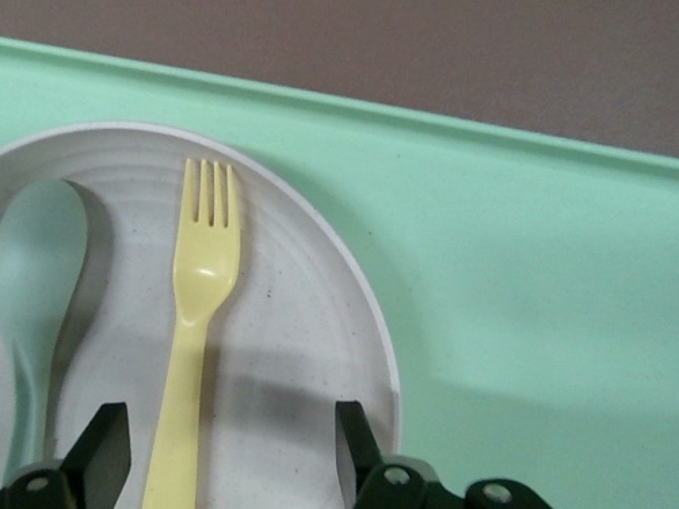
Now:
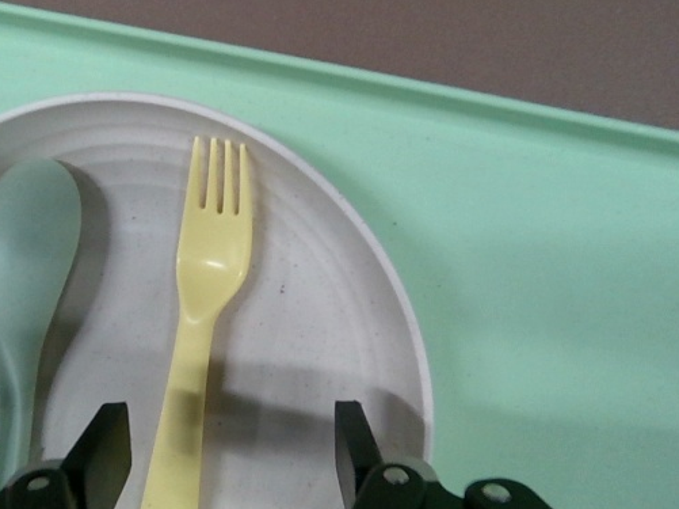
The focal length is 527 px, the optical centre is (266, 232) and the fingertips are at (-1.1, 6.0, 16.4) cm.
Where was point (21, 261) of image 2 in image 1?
[34, 271]
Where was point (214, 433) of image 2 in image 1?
[209, 424]
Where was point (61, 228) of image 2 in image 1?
[70, 241]
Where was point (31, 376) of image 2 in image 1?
[45, 375]
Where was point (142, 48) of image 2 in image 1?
[140, 78]
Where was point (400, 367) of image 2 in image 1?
[373, 363]
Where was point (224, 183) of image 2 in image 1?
[214, 200]
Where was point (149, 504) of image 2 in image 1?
[152, 488]
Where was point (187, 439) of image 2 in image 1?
[185, 430]
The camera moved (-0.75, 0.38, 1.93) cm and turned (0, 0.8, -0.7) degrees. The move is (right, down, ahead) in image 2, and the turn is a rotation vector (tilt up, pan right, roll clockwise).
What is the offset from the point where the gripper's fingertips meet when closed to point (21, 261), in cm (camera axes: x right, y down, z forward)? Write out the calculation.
In image 1: (34, 271)
Lens distortion: small
With the camera's turn undone = (34, 271) rotated by (0, -0.8, 0.7) degrees = (25, 268)
Shift in y = 268 - 261 = 7 px, too small to triangulate
Depth by eye ~ 17.0 cm
Right of the camera = (x - centre x) * depth / focal length = (21 - 266) * 17.0 / 527 = -7.9 cm
Down from the camera = (y - centre y) * depth / focal length = (261 - 232) * 17.0 / 527 = 0.9 cm
Offset = (right, down, depth) - fingertips = (-7.9, 0.9, 17.0) - (-1.1, 6.0, 16.4) = (-6.8, -5.1, 0.6) cm
Is that point where the fingertips would close? no
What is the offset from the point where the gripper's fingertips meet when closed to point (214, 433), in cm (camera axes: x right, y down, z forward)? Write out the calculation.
In image 1: (209, 424)
Lens distortion: small
With the camera's turn undone = (209, 424) rotated by (0, -0.8, 0.7) degrees = (199, 424)
Shift in x = 199 - 214 = -15 px
Pixels from centre = 199 - 266 = -67 px
Depth = (focal length * move right - pixels from centre * move ahead) / shift = (527 * (-0.75) - (-67) * 1.93) / (-15) = (-395.25 - (-129.31)) / (-15) = -265.94 / (-15) = 17.7 cm
Right of the camera = (x - centre x) * depth / focal length = (214 - 266) * 17.7 / 527 = -1.7 cm
Down from the camera = (y - centre y) * depth / focal length = (433 - 232) * 17.7 / 527 = 6.8 cm
Offset = (right, down, depth) - fingertips = (-1.7, 6.8, 17.7) - (-1.1, 6.0, 16.4) = (-0.6, 0.8, 1.3) cm
Is that point where the fingertips would close? maybe
